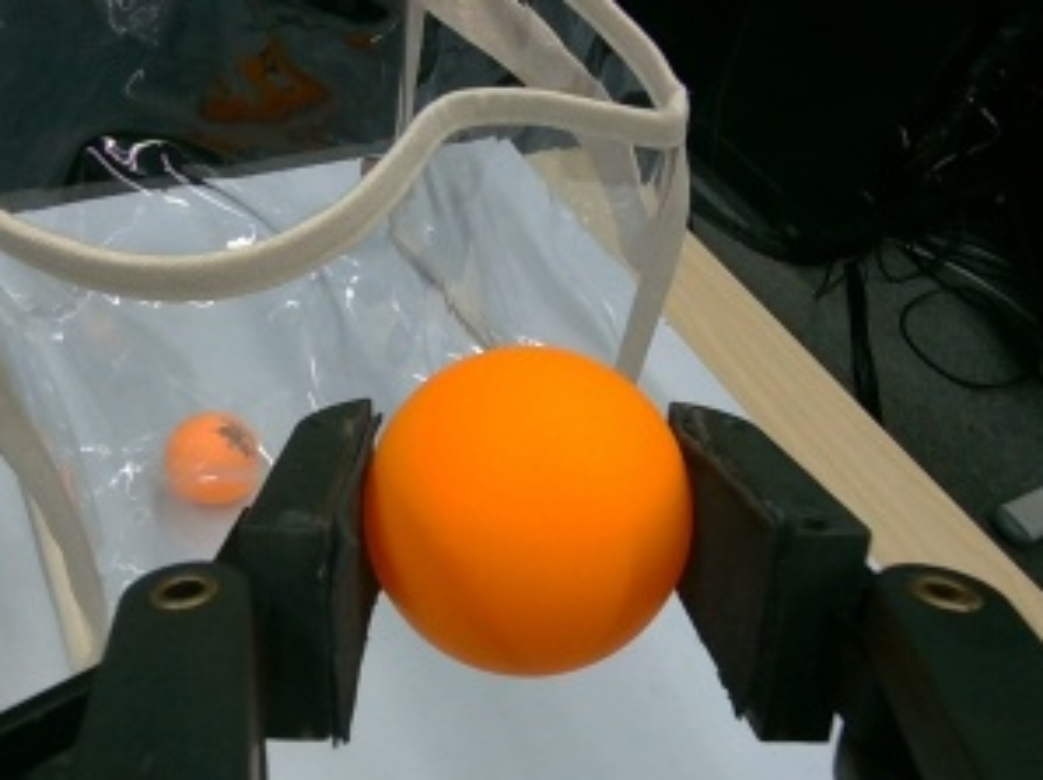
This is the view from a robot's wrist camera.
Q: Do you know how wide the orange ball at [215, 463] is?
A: 37 mm
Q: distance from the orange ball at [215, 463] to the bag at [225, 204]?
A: 200 mm
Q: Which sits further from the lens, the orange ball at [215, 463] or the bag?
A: the bag
